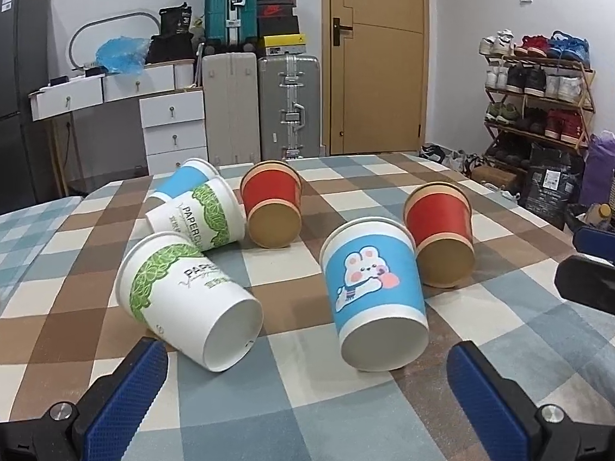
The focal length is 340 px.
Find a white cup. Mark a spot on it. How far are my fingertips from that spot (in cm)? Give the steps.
Where the fingertips would meet: pixel (306, 333), depth ≈ 13.1 cm
White cup: pixel (197, 220), depth ≈ 29.6 cm
Ahead = object depth - fingertip depth = 29.6 - 13.1 = 16.5 cm
Right of the fingertips ≈ -10.0 cm
Down from the fingertips ≈ -5.8 cm
Total distance = √(ahead² + right² + down²) = √(16.5² + (-10.0)² + (-5.8)²) = 20.1 cm
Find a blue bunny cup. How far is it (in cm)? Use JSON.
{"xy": [371, 294], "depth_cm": 18.3}
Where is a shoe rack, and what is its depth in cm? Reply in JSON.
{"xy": [538, 92], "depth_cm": 133.6}
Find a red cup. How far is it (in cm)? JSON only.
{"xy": [442, 241], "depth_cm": 25.1}
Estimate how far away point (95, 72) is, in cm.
130.0
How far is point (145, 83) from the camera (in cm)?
142.6
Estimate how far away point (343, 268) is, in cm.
21.0
